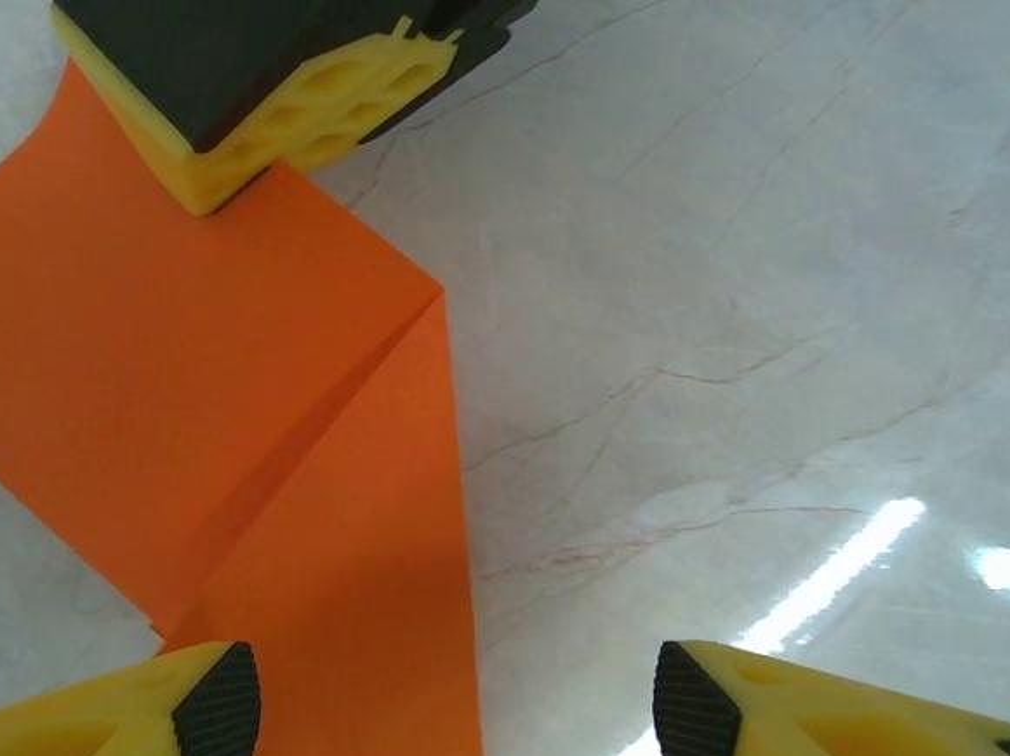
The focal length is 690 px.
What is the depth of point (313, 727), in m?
0.15
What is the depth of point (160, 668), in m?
0.08
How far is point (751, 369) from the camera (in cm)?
15.8
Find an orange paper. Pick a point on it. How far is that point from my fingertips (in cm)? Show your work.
Where the fingertips would meet: pixel (454, 677), depth ≈ 9.3 cm
Orange paper: pixel (251, 400), depth ≈ 14.6 cm
Ahead = object depth − fingertip depth = 14.6 − 9.3 = 5.3 cm
Right of the fingertips ≈ -4.3 cm
Down from the fingertips ≈ -3.9 cm
Distance = √(ahead² + right² + down²) = √(5.3² + (-4.3)² + (-3.9)²) = 7.9 cm
